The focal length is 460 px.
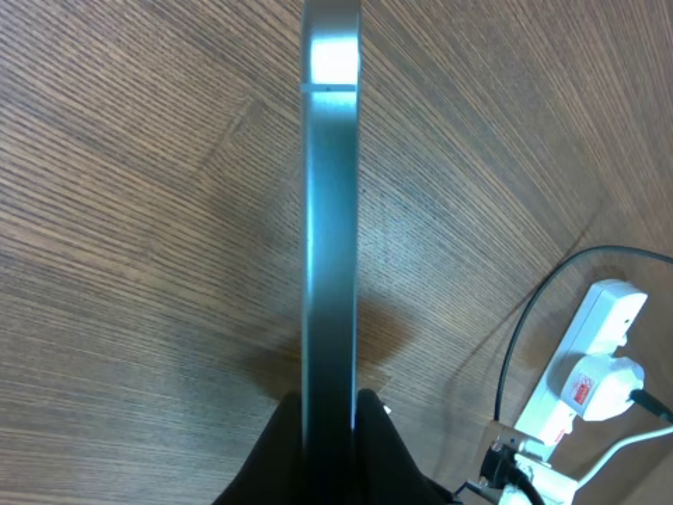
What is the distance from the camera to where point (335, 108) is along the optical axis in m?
0.061

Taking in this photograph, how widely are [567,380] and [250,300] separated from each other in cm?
29.5

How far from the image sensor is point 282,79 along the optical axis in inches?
7.32

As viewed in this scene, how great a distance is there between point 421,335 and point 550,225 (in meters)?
0.118

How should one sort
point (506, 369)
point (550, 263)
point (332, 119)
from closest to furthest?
point (332, 119)
point (550, 263)
point (506, 369)

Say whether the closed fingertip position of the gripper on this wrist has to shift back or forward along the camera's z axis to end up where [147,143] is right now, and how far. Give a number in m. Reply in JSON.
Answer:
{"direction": "forward", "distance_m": 0.079}

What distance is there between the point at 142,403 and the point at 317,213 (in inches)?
8.18

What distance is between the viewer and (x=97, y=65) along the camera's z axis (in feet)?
0.508

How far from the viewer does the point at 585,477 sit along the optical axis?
0.607m

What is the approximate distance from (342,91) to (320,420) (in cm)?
4.8

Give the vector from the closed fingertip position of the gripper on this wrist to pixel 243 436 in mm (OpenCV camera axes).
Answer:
(-55, 78, 179)

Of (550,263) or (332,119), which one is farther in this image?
(550,263)

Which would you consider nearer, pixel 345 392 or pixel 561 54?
pixel 345 392

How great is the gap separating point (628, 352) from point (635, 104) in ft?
0.988

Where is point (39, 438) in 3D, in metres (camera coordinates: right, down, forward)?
(-0.140, 0.088, 0.211)

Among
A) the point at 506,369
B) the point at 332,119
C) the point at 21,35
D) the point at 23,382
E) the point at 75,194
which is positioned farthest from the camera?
the point at 506,369

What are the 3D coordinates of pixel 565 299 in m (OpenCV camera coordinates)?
(0.187, 0.038, 0.371)

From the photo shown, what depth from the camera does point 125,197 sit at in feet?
0.587

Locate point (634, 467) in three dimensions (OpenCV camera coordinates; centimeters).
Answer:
(47.3, 34.2, 71.7)

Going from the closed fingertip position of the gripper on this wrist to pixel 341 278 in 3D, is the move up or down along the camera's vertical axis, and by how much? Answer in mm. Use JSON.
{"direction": "up", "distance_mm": 30}

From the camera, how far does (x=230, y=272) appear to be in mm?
216

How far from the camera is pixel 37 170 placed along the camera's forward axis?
0.161m

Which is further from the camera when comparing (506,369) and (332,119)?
(506,369)

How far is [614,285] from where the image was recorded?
1.230ft

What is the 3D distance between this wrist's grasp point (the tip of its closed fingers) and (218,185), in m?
0.127

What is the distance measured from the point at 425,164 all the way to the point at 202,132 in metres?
0.116

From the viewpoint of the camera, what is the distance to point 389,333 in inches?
11.41
